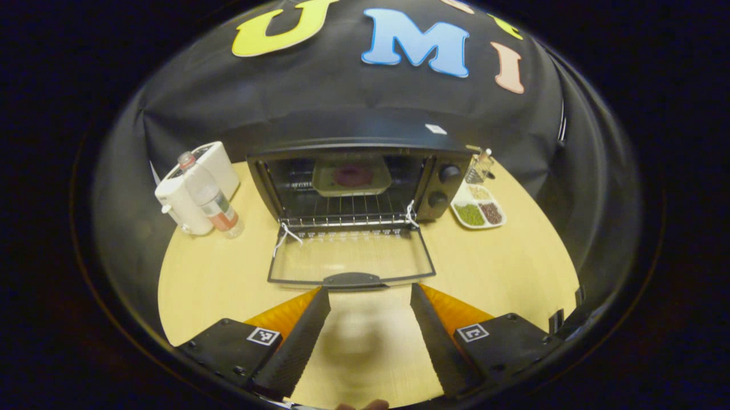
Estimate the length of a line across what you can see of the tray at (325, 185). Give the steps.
Real span ≈ 17.0 cm
Edge pixels: (312, 179), (389, 174)
Apparent span = sqrt((389 - 312)^2 + (179 - 174)^2) = 77 px
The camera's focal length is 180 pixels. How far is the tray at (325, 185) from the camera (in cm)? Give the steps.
Distance = focal length * real span / apparent span = 180 * 17.0 / 77 = 39.7 cm
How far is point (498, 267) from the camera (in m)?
0.293
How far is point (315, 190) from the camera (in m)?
0.382
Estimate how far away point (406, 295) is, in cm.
26.6
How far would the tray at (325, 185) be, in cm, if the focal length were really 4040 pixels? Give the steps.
Distance = focal length * real span / apparent span = 4040 * 17.0 / 77 = 891.9 cm
